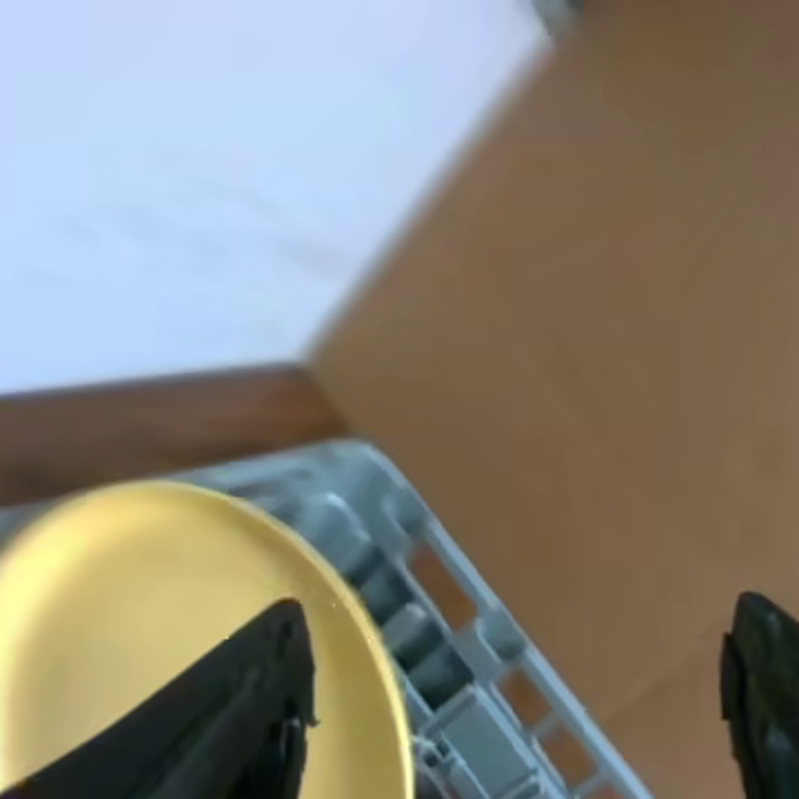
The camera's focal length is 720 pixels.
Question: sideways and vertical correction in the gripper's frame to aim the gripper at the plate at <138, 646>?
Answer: left 5.6 inches / down 5.2 inches

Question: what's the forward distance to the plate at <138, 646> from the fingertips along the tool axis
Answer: 5.5 inches

